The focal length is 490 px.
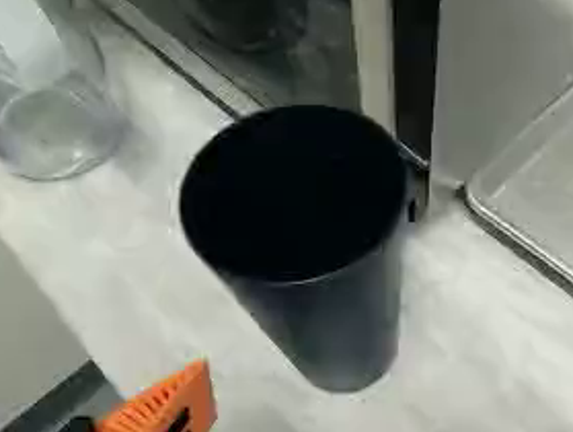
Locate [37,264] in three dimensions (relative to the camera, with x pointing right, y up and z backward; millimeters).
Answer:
(-182, -39, -419)

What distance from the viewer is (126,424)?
147 mm

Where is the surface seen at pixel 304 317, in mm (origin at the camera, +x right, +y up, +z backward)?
(8, -41, -196)

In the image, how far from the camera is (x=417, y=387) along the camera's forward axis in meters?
0.297

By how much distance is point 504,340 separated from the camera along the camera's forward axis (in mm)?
299

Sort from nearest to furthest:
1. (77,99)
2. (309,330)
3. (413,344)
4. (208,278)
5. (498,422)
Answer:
(309,330) < (498,422) < (413,344) < (208,278) < (77,99)

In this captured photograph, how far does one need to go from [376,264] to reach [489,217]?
0.624 ft

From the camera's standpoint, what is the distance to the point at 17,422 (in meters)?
1.211

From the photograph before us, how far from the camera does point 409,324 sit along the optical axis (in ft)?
1.057

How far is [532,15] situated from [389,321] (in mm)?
188

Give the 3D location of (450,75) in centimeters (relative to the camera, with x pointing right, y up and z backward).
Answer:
(8.2, 7.1, -24.0)

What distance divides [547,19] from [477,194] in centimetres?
12.2

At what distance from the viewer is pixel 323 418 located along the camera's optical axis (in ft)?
0.992

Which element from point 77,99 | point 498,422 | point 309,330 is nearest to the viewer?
point 309,330

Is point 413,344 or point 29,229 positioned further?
point 29,229

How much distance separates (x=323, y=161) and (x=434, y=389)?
165mm

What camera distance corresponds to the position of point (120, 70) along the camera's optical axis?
0.535m

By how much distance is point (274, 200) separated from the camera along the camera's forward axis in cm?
24.9

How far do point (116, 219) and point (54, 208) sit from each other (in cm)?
5.5

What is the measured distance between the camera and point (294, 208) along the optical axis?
0.258 meters

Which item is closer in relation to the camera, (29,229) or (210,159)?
(210,159)

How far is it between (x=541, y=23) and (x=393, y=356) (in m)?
0.222

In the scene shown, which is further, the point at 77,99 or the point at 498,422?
the point at 77,99
